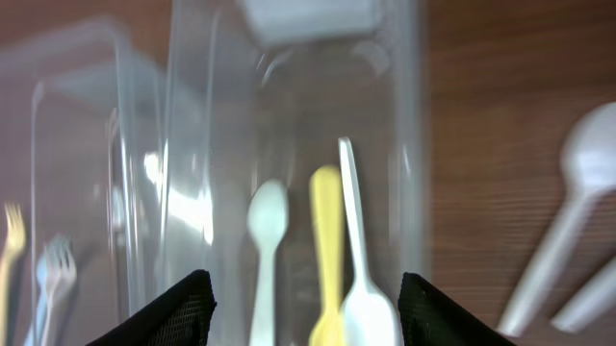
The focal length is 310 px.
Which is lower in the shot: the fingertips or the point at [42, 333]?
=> the point at [42, 333]
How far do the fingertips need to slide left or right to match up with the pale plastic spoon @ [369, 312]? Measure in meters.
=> right by 0.044
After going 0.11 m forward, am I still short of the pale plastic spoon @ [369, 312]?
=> no
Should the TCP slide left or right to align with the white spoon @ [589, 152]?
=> right
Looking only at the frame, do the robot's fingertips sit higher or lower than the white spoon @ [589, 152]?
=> lower
